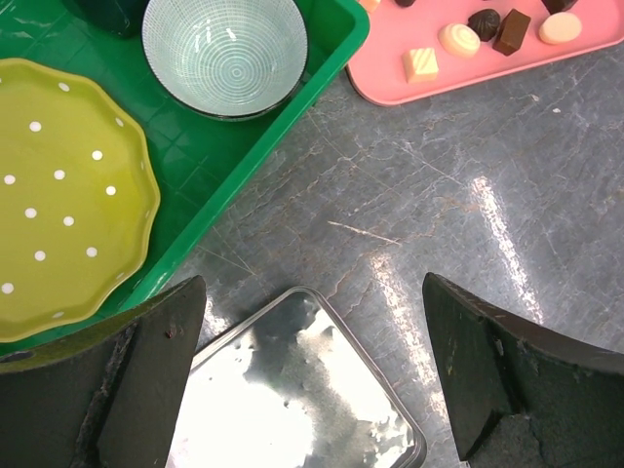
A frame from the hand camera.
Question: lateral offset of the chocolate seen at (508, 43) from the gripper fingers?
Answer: right by 0.177 metres

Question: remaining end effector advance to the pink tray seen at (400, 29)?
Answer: around 0.284 metres

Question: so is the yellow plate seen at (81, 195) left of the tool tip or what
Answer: yes

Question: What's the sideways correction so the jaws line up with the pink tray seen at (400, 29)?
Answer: right by 0.078 metres

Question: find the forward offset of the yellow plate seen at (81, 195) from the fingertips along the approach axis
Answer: around 0.122 metres

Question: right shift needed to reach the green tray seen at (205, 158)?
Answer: no

